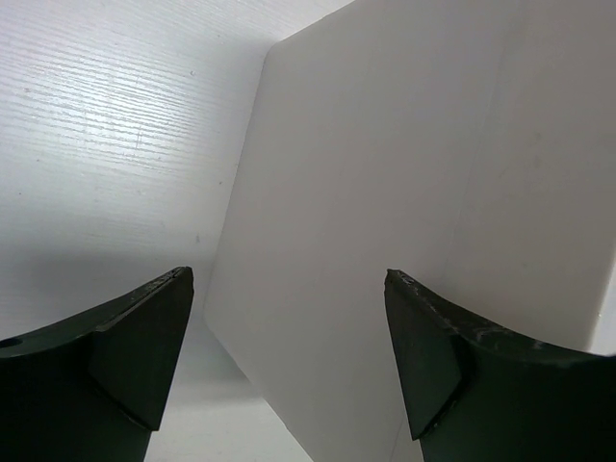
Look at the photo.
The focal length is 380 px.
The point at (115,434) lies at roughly 9.0 centimeters from the camera.
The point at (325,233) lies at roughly 20.1 centimeters from the camera.
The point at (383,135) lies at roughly 17.5 centimeters from the camera.
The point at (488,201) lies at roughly 12.6 centimeters from the camera.
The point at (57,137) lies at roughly 26.0 centimeters from the camera.
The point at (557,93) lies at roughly 11.2 centimeters from the camera.
